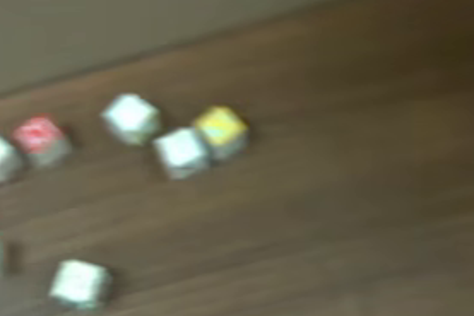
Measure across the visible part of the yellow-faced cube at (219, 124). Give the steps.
True size: about 4.6 cm
Edge pixels: (209, 109), (237, 152)
Size in pixels = sqrt((237 - 209)^2 + (152 - 109)^2) = 51 px
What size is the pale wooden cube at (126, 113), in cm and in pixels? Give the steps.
True size: about 4.6 cm
Edge pixels: (114, 101), (150, 137)
Size in pixels = sqrt((150 - 114)^2 + (137 - 101)^2) = 51 px
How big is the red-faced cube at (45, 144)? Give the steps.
True size: about 4.6 cm
Edge pixels: (26, 121), (58, 161)
Size in pixels = sqrt((58 - 26)^2 + (161 - 121)^2) = 51 px
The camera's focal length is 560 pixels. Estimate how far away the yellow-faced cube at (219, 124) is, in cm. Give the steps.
Distance from the camera = focal length * true size / size in pixels = 560 * 4.6 / 51 = 50.5 cm
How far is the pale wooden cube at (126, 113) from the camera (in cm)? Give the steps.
Distance from the camera = focal length * true size / size in pixels = 560 * 4.6 / 51 = 50.5 cm
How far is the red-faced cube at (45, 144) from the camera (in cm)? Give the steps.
Distance from the camera = focal length * true size / size in pixels = 560 * 4.6 / 51 = 50.5 cm
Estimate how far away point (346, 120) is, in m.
0.52
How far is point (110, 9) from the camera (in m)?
0.49
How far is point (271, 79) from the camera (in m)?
0.54
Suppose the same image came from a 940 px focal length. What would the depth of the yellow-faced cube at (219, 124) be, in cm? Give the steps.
Distance from the camera = focal length * true size / size in pixels = 940 * 4.6 / 51 = 84.8 cm
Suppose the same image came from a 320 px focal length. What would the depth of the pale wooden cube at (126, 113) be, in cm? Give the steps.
Distance from the camera = focal length * true size / size in pixels = 320 * 4.6 / 51 = 28.9 cm
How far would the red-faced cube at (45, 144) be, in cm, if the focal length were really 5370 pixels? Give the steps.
Distance from the camera = focal length * true size / size in pixels = 5370 * 4.6 / 51 = 484.4 cm
